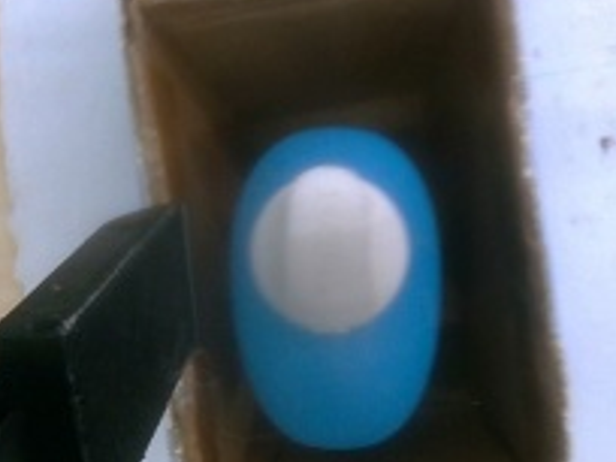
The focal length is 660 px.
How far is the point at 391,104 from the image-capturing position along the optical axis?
30.9 cm

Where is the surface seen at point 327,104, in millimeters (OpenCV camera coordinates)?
(9, -58, 298)

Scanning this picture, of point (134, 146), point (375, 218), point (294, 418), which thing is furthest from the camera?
point (134, 146)

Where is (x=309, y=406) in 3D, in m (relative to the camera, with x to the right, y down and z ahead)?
(0.001, 0.043, 0.161)

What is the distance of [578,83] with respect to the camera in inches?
12.71

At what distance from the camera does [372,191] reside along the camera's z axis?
0.428ft

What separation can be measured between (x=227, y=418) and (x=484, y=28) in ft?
0.445

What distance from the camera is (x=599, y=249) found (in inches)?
12.46

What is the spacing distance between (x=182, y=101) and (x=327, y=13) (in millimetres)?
51

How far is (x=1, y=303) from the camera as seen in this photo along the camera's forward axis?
1.179 feet

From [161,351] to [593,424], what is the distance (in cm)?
28.3

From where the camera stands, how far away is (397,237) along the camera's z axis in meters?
0.133

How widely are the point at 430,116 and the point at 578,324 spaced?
12.7 cm

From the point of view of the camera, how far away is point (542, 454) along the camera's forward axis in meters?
0.178

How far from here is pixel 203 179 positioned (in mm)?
216

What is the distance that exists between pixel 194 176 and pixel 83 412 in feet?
0.452

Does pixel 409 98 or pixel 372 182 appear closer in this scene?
pixel 372 182

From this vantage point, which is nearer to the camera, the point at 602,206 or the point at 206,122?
the point at 206,122

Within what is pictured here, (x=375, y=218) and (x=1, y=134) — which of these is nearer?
(x=375, y=218)

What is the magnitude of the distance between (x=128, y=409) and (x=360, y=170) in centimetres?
7.1

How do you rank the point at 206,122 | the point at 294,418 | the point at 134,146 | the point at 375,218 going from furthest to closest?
the point at 134,146, the point at 206,122, the point at 294,418, the point at 375,218

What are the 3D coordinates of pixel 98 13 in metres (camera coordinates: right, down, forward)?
(-0.109, -0.115, 0.352)

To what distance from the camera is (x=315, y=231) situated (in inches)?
5.19
